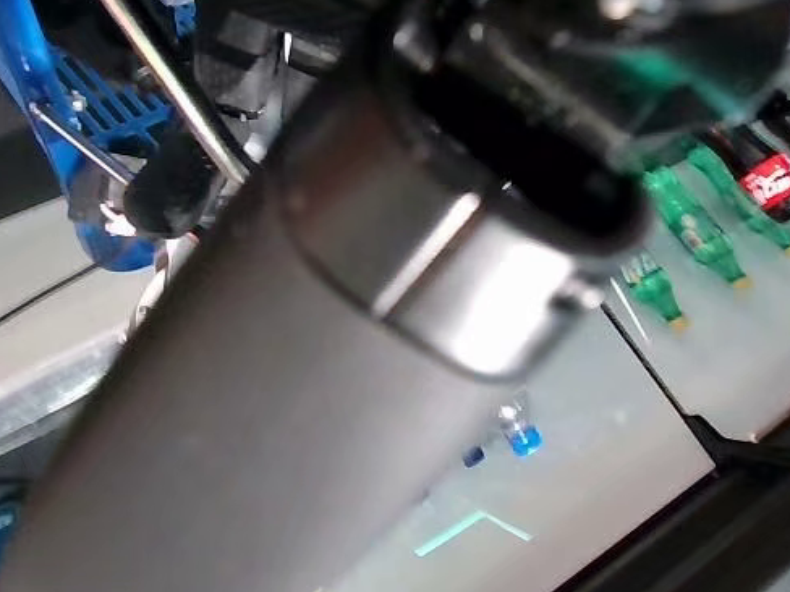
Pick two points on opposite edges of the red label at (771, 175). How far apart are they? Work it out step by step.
Actual size ≈ 4.6 cm
Endpoints: (764, 162), (784, 197)
Apparent size = √((784 − 764)² + (197 − 162)²) = 40 px
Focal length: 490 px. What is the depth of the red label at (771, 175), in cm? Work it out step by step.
Distance from the camera = focal length × actual size ÷ apparent size = 490 × 4.6 ÷ 40 = 56.4 cm
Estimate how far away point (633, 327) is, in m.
0.746
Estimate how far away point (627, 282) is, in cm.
77.0
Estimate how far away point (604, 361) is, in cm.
72.5
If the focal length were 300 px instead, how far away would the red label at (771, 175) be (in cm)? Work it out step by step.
Distance from the camera = focal length × actual size ÷ apparent size = 300 × 4.6 ÷ 40 = 34.5 cm
